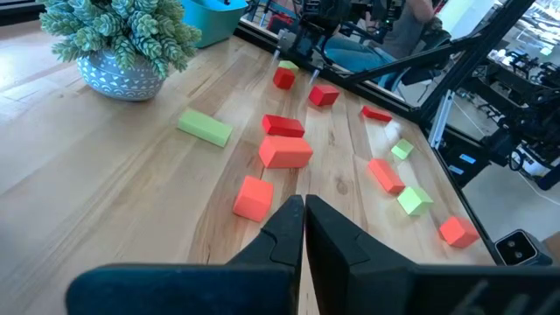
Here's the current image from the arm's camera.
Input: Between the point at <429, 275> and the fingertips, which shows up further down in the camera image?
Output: The point at <429, 275>.
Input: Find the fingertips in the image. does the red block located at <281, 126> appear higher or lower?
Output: Higher.
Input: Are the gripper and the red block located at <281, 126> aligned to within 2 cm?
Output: Nope.
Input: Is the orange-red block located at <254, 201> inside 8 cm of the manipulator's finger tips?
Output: Nope.
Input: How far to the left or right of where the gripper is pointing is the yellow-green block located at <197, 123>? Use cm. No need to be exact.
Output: Left by 11 cm.
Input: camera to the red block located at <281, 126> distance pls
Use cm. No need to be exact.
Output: Roughly 42 cm.
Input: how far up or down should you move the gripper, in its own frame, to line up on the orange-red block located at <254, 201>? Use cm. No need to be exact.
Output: Down by 7 cm.
